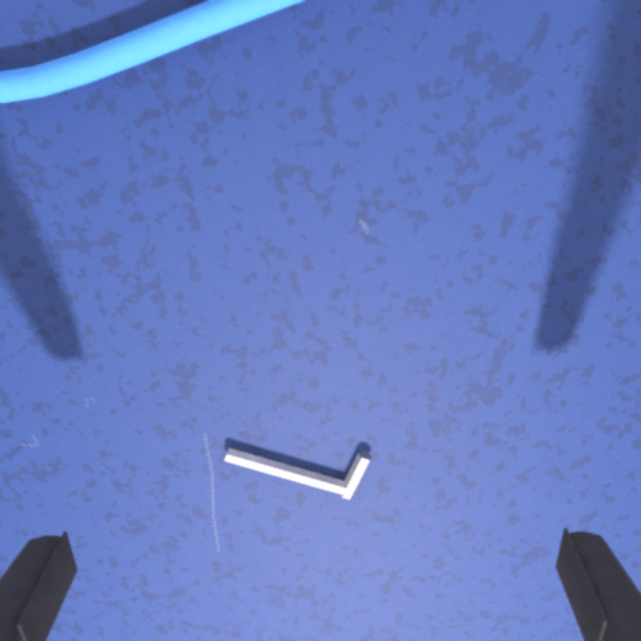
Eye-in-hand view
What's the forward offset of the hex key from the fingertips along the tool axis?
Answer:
0.031 metres ahead.
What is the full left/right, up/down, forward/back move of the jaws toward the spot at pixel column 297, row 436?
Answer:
0.005 metres to the left, 0.002 metres up and 0.033 metres forward in the gripper frame.
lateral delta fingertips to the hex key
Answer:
0.004 metres to the left to line up with the hex key.
